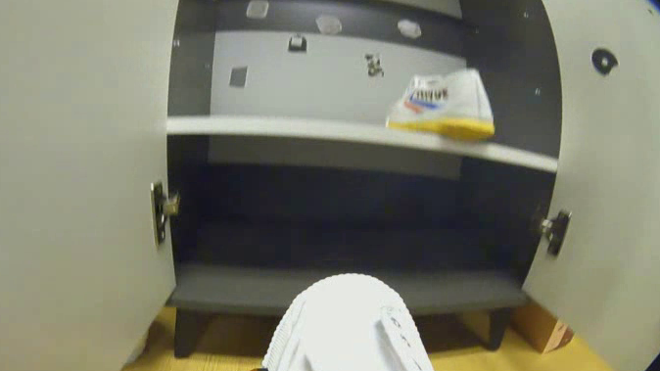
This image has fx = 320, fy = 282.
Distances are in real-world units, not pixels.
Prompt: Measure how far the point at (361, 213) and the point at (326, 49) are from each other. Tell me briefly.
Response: Somewhere around 0.355 metres.

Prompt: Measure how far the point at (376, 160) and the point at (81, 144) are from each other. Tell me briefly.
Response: Somewhere around 0.489 metres.

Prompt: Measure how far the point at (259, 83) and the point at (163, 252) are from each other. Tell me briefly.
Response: Somewhere around 0.398 metres.

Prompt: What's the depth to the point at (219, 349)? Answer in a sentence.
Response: The camera is 0.329 metres from the point at (219, 349).

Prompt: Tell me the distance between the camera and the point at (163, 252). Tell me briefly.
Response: Somewhere near 0.258 metres.

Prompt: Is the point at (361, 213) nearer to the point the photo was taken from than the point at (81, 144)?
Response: No

